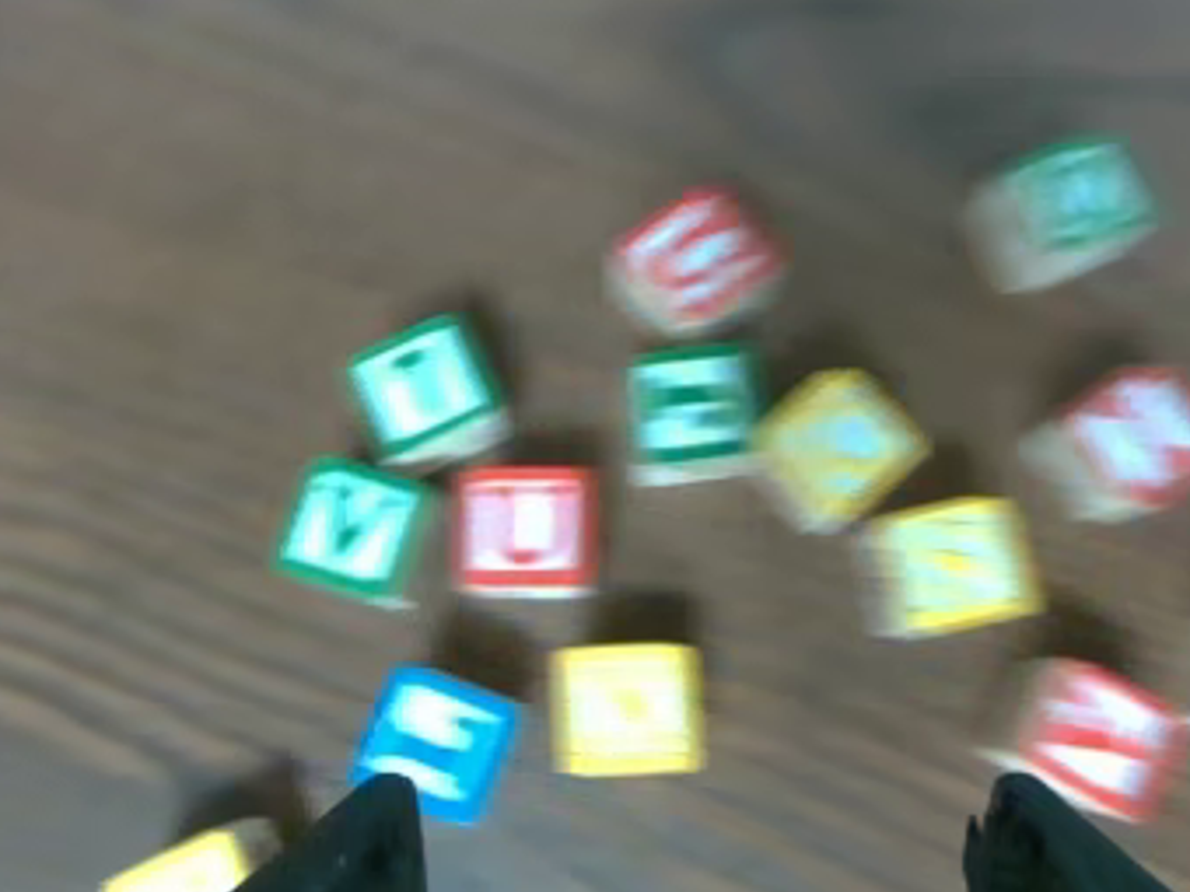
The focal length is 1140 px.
### Does the pale-yellow-topped cube at [624, 687] measure less than 0.6 inches from side to side? Yes or no?
no

### Measure how far the pale yellow cube at [950, 547] and the pale-yellow-topped cube at [624, 687] are from each other.
around 3.5 inches

